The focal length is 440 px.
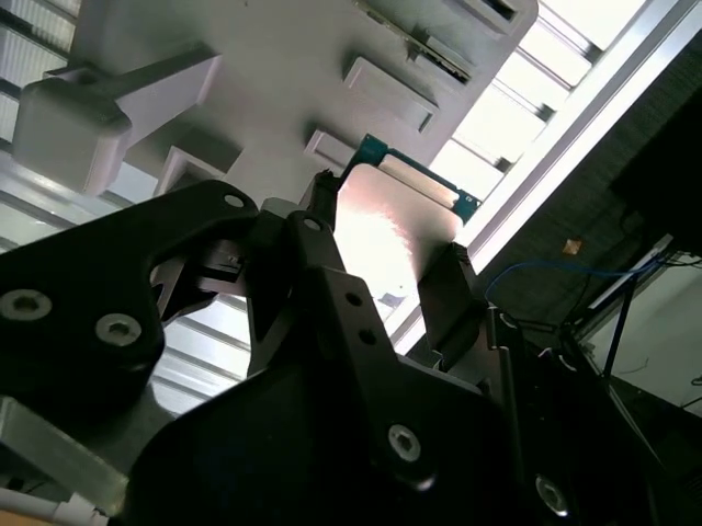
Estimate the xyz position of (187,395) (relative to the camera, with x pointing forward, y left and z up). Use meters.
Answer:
(0.402, 0.152, -0.125)

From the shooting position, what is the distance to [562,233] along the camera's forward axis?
1.21 meters

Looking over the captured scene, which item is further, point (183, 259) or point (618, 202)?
point (618, 202)

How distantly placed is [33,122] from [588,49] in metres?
0.28

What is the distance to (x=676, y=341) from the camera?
4.010ft

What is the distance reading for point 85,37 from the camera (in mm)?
243

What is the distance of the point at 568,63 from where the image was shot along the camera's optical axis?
25.3cm

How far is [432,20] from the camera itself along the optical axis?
0.24m

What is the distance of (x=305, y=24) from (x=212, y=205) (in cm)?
17.8

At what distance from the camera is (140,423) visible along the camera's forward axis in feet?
0.20

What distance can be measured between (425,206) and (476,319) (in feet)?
0.14

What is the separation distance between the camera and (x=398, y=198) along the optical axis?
0.15 meters

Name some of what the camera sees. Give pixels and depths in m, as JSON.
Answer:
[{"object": "cpu", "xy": [389, 235], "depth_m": 0.152}, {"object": "grey tray", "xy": [275, 66], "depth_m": 0.249}]

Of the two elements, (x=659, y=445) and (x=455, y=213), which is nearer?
(x=455, y=213)

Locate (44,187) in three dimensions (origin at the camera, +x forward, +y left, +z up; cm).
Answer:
(29.7, 21.1, 5.0)

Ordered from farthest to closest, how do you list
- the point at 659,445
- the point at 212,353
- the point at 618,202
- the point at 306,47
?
the point at 659,445
the point at 618,202
the point at 212,353
the point at 306,47

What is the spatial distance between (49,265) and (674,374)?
1.64m

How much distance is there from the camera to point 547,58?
0.825 feet
